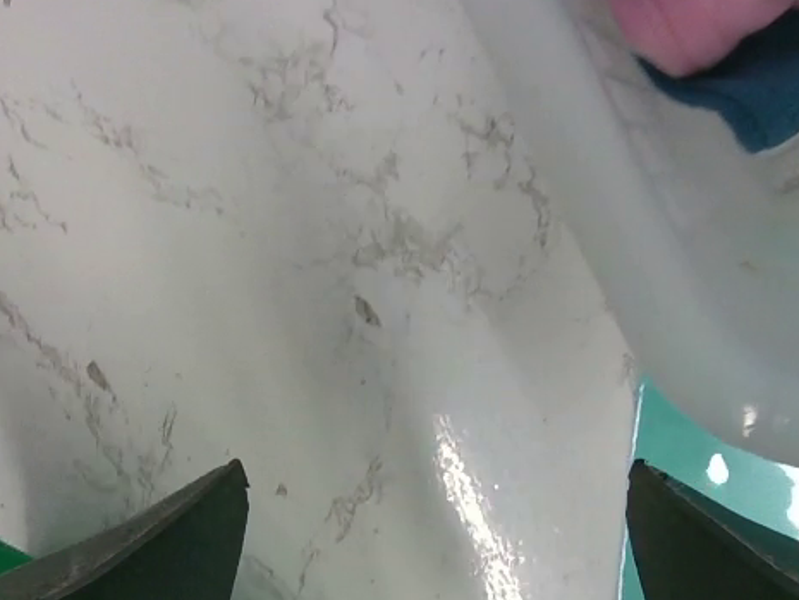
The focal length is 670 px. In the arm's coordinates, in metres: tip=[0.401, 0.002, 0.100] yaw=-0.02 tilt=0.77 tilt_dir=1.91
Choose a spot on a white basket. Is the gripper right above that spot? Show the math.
White basket: at (792, 351)
Spot straight below the gripper: (518, 412)
Error right in the picture ≈ 0.068 m
Error up in the picture ≈ 0.031 m
Picture right, in the arm's axes = (cos(yaw), sin(yaw)) = (cos(-0.02), sin(-0.02)) = (1.000, -0.020)
Picture up, in the arm's axes = (-sin(yaw), cos(yaw)) = (0.020, 1.000)
Move = error right × picture right + error up × picture up = 0.068 × (1.000, -0.020) + 0.031 × (0.020, 1.000) = (0.069, 0.030) m
Goal = tip + move = (0.401, 0.002) + (0.069, 0.030) = (0.470, 0.032) m
Distance to move = √(0.069² + 0.030²) = 0.075 m
Lined up (within 0.02 m)? 0.075 ≥ 0.02, so no
